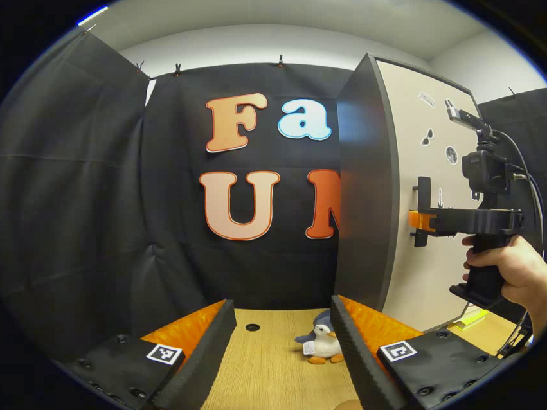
Query: Give an estimate of the distance between the small plush penguin @ (324, 345) and the tall cabinet @ (366, 186). [mm]
Result: Best guess: 523 mm.
Query: How far back from the lens is the small plush penguin @ (324, 345) in mm?
Result: Somewhere near 458 mm.
Query: Does the camera see the tall cabinet @ (366, 186) at a greater distance than the handle @ (423, 195)? Reply YES or NO.
Result: YES
Query: Estimate how far from the lens pixel (123, 139) is. [mm]
Result: 646 mm from the camera.
Query: Which of pixel (342, 106) and pixel (198, 246) is at the greater distance from the camera?
Result: I think pixel (198, 246).
Query: Going by depth from the camera, is pixel (278, 353) the nearer one relative to pixel (265, 290)? Reply YES or NO.
Result: YES
Query: Please compute the straight-line distance between pixel (265, 290) and the handle @ (423, 195). [mm]
Result: About 766 mm apart.
